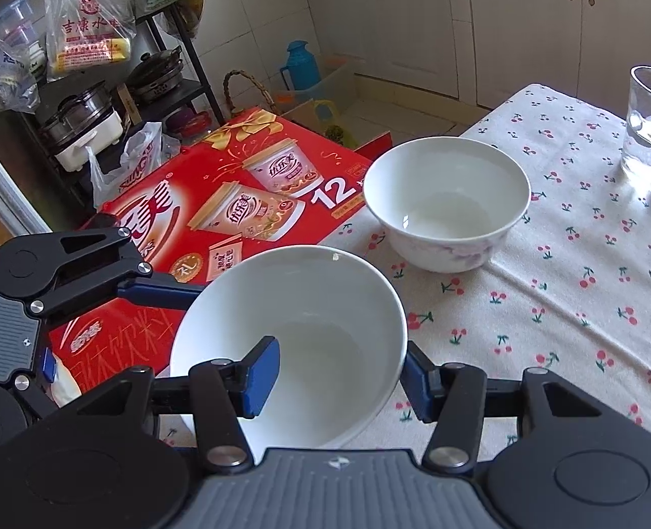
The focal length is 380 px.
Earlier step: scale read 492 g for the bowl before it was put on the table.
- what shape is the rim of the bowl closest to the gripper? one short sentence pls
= The rim is round.
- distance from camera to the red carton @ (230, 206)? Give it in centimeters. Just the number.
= 40.8
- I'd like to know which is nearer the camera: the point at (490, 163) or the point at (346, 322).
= point at (346, 322)
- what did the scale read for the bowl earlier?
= 492 g
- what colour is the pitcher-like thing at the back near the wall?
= It's blue.
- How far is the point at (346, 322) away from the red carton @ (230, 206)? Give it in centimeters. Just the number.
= 27.9
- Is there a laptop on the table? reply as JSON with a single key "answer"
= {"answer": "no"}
